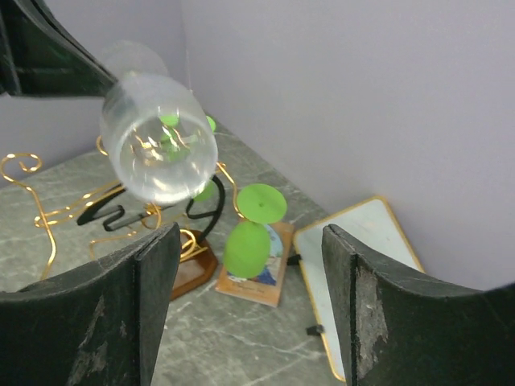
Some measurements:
Counting only the direction the gripper points, the bowl seen at <161, 145> is ahead of the jaw tips by 0.066 metres.
To line up with the bowl seen at <161, 145>, the gripper must shift left.
